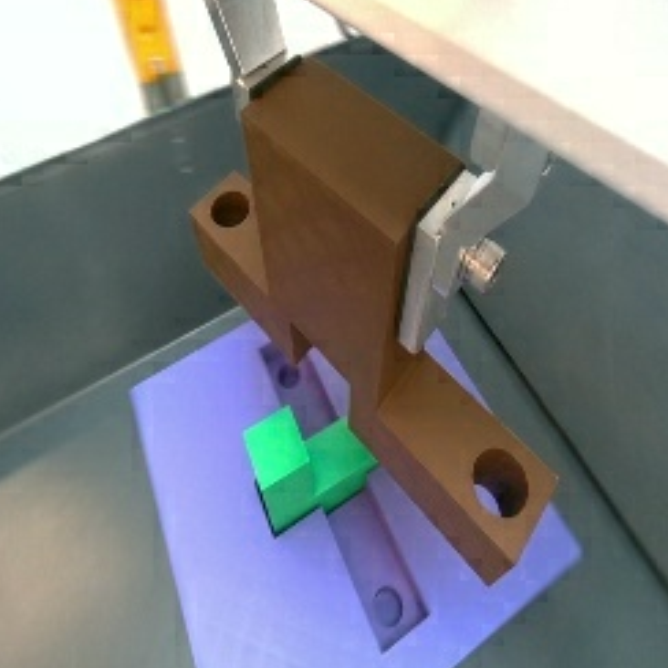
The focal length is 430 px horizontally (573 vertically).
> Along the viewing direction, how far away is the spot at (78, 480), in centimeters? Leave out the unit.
34.5
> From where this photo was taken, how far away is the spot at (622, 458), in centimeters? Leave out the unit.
32.4
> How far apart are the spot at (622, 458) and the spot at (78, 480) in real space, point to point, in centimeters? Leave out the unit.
43.0
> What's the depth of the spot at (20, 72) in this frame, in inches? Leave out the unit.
16.9
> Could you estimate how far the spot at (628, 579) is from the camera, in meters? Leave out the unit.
0.311
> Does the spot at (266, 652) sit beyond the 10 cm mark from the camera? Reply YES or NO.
YES
